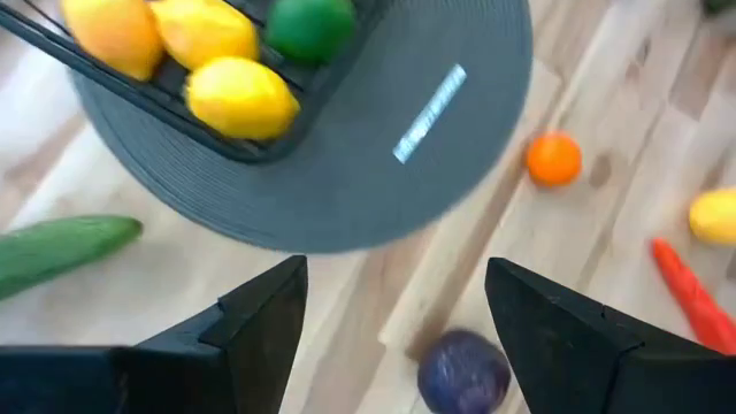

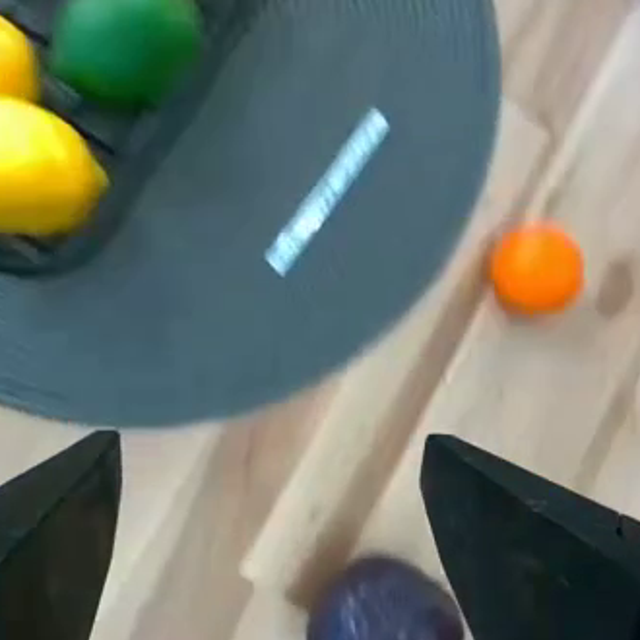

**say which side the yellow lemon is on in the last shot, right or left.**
Left.

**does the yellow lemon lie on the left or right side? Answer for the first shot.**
Left.

